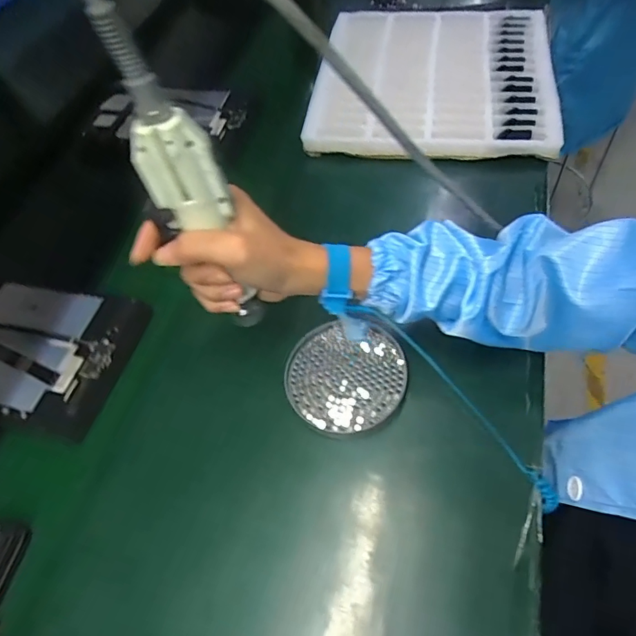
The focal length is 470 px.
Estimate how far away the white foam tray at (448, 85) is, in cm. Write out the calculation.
Edges: (306, 111), (561, 113)
Physical size ≈ 38.3 cm
Apparent size = √((561 − 306)² + (113 − 111)²) = 255 px
Distance = focal length × physical size / apparent size = 470 × 38.3 / 255 = 70.6 cm
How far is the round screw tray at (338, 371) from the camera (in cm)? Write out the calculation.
Edges: (283, 378), (408, 378)
Physical size ≈ 12.1 cm
Apparent size = 408 − 283 = 125 px
Distance = focal length × physical size / apparent size = 470 × 12.1 / 125 = 45.5 cm
